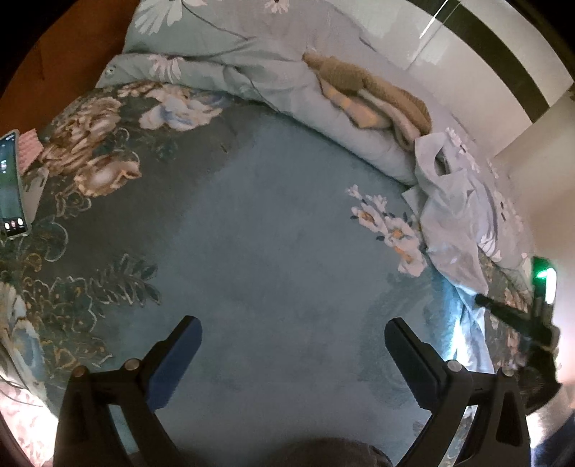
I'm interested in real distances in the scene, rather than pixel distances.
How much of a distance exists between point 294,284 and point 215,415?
6.95 inches

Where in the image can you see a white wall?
[467, 65]

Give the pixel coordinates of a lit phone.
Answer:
[11,187]

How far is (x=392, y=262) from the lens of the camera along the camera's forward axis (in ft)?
1.009

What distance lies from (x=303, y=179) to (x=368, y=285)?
0.586ft

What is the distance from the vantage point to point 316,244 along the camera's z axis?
0.281 m

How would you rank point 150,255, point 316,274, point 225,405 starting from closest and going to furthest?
point 225,405
point 150,255
point 316,274

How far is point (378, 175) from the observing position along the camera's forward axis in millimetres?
374

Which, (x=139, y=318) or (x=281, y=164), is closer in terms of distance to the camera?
(x=139, y=318)

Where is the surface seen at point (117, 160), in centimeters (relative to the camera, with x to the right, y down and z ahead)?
(-26.5, -13.5, 24.1)

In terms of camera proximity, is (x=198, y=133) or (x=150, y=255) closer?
(x=150, y=255)

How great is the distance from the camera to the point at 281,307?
0.238 m

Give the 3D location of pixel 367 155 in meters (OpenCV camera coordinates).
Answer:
(0.144, -0.170, 0.359)

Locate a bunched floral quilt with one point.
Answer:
(230,47)

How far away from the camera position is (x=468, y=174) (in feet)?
1.509

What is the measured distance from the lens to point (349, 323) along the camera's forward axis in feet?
0.827

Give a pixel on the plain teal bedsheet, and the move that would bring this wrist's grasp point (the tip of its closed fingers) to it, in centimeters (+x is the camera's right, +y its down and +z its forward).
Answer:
(273,252), offset (-1.8, -3.0, 13.0)

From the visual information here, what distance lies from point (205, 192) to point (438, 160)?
48.3cm

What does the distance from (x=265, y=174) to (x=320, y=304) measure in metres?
0.191

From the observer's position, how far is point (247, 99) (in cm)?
34.8

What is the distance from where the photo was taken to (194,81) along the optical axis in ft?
1.039
